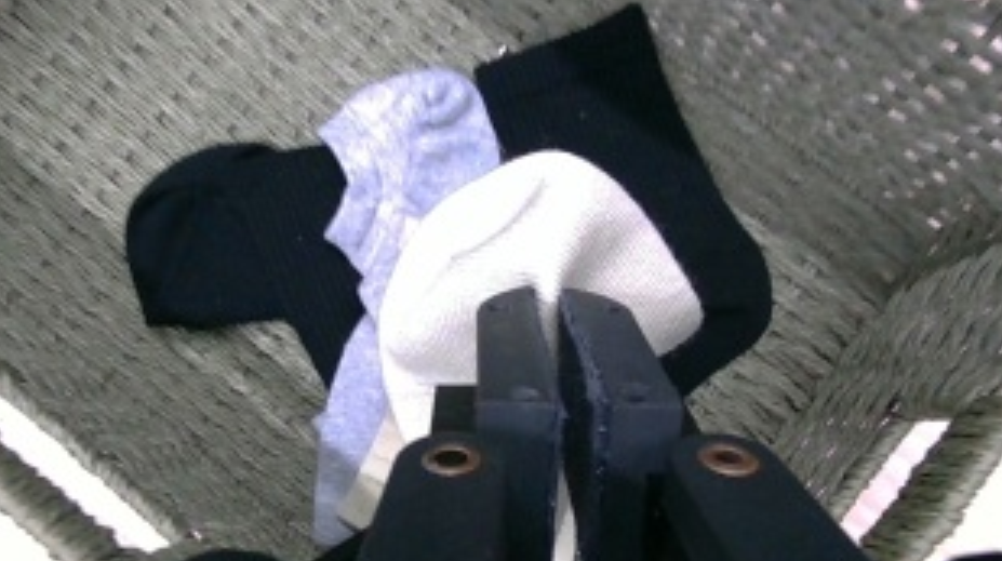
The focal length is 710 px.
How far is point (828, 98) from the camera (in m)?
0.252
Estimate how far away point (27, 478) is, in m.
0.179
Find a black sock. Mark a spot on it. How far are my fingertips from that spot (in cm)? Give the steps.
Where the fingertips would meet: pixel (541, 345), depth ≈ 11.2 cm
Black sock: pixel (235, 264), depth ≈ 28.1 cm
Ahead = object depth - fingertip depth = 28.1 - 11.2 = 16.9 cm
Right of the fingertips ≈ -10.8 cm
Down from the fingertips ≈ -2.2 cm
Straight-line distance = √(ahead² + right² + down²) = √(16.9² + (-10.8)² + (-2.2)²) = 20.2 cm
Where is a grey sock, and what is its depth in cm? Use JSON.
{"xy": [406, 134], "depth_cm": 27.4}
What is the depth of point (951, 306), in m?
0.228
